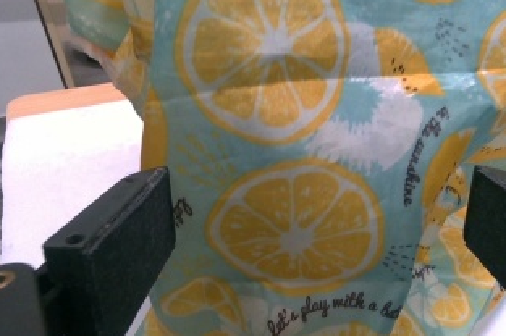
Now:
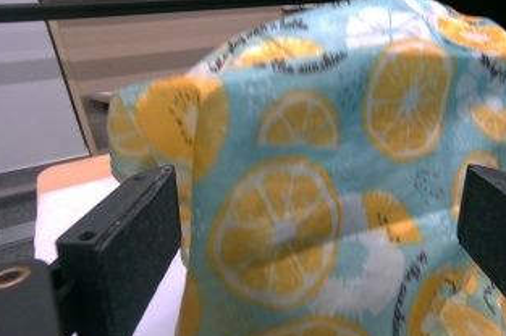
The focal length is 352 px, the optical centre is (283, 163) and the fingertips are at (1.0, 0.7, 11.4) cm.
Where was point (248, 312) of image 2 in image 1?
[227, 146]
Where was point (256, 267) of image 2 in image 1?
[239, 85]
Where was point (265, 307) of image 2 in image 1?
[250, 140]
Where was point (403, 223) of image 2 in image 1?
[421, 76]
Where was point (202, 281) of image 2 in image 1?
[168, 99]
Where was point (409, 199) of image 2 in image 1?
[430, 50]
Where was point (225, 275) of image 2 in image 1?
[198, 92]
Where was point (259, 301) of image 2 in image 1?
[242, 131]
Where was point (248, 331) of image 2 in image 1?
[227, 173]
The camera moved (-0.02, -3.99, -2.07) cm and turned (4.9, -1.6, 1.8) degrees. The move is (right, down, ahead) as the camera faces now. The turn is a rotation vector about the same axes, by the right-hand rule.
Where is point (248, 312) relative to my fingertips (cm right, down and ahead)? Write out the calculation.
In image 1: (227, 146)
Lens distortion: small
Corrected for the turn = (227, 146) rotated by (-4.9, 1.6, -1.8) degrees = (237, 178)
Disparity in y = 178 - 312 = -134 px
Pixels from centre = 178 - 163 = 15 px
Depth = (focal length * move down - pixels from centre * move ahead) / disparity = (352 * (-3.99) - 15 * (-2.07)) / (-134) = (-1404.48 - (-31.05)) / (-134) = -1373.43 / (-134) = 10.2 cm
Right of the camera = (x - centre x) * depth / focal length = (248 - 283) * 10.2 / 352 = -1.0 cm
Down from the camera = (y - centre y) * depth / focal length = (312 - 163) * 10.2 / 352 = 4.3 cm
Offset = (right, down, depth) - fingertips = (-1.0, 4.3, 10.2) - (1.0, 0.7, 11.4) = (-2.0, 3.6, -1.2) cm
Between the fingers? no
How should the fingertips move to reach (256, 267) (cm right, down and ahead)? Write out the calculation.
In image 1: (239, 85)
Lens distortion: small
Corrected for the turn = (239, 85) rotated by (-4.9, 1.6, -1.8) degrees = (248, 117)
Disparity in y = 117 - 267 = -150 px
Pixels from centre = 117 - 163 = -46 px
Depth = (focal length * move down - pixels from centre * move ahead) / disparity = (352 * (-3.99) - (-46) * (-2.07)) / (-150) = (-1404.48 - 95.22) / (-150) = -1499.7 / (-150) = 10.0 cm
Right of the camera = (x - centre x) * depth / focal length = (256 - 283) * 10.0 / 352 = -0.8 cm
Down from the camera = (y - centre y) * depth / focal length = (267 - 163) * 10.0 / 352 = 3.0 cm
Offset = (right, down, depth) - fingertips = (-0.8, 3.0, 10.0) - (1.0, 0.7, 11.4) = (-1.8, 2.3, -1.4) cm
Between the fingers? maybe
